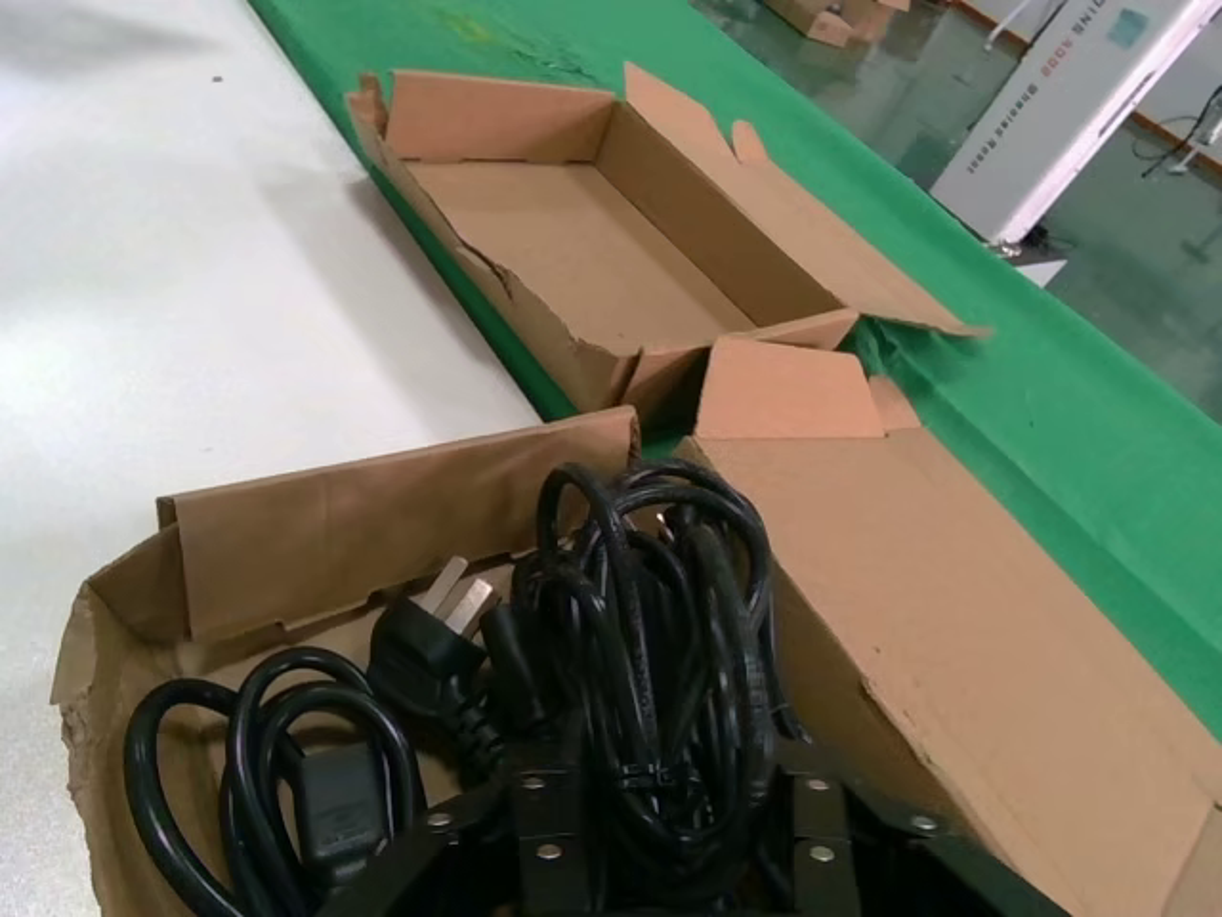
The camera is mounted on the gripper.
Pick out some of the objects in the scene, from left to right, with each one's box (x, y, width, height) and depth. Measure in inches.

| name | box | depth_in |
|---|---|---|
| open brown cardboard box | [53, 338, 1169, 579] | 13.0 |
| black power cable | [124, 648, 300, 269] | 7.2 |
| open brown cardboard box | [349, 65, 623, 357] | 19.4 |

